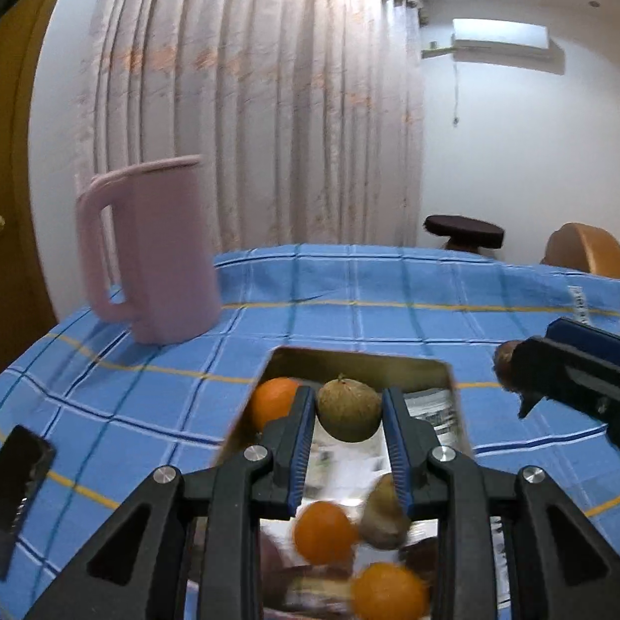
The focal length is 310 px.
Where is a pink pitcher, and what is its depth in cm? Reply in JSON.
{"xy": [154, 252], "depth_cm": 28.1}
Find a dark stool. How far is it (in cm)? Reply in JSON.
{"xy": [463, 229], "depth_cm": 195.1}
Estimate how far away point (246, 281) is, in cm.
43.5
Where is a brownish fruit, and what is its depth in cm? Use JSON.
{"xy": [384, 514], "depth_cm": 13.0}
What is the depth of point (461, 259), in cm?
44.2
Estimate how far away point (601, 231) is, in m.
1.15
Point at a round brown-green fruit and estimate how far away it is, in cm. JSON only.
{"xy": [348, 410], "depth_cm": 11.3}
